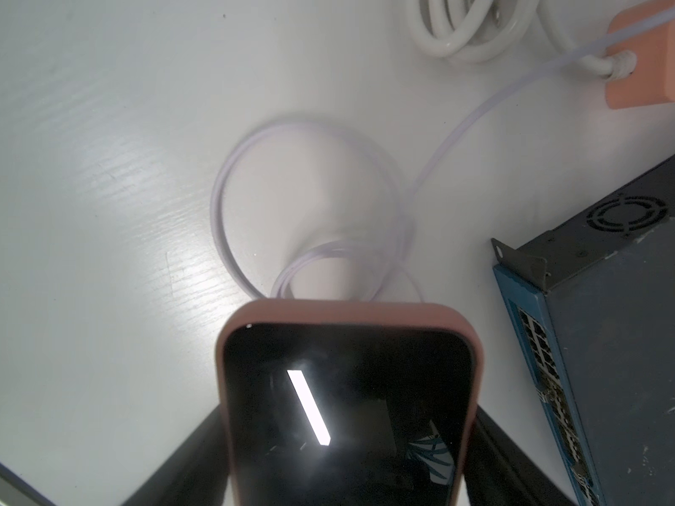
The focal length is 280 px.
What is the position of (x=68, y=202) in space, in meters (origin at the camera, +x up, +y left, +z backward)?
(0.025, 0.144, -0.155)

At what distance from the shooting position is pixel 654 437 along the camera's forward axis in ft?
0.741

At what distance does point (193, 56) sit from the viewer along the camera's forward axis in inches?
5.49

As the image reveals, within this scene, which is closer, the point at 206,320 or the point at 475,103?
the point at 475,103

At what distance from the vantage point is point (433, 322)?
0.073 metres

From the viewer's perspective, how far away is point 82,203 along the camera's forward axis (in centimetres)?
15.6

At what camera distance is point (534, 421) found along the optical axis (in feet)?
0.872

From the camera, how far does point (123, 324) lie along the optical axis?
183 mm

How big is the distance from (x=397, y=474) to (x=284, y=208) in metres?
0.130

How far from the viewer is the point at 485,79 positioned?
15.8 cm

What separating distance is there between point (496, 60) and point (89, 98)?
0.213 metres

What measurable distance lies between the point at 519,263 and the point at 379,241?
0.088m

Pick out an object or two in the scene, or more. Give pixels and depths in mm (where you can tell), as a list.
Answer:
- thick white cord [458,35]
- orange power strip [664,56]: 139 mm
- phone [348,394]: 80 mm

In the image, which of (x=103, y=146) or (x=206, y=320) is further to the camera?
(x=206, y=320)

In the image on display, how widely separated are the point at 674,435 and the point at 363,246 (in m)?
0.306

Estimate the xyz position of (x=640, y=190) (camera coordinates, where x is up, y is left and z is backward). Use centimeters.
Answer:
(3.8, -20.0, -18.0)

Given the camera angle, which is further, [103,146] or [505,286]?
[505,286]

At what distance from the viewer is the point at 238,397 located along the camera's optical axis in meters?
0.081
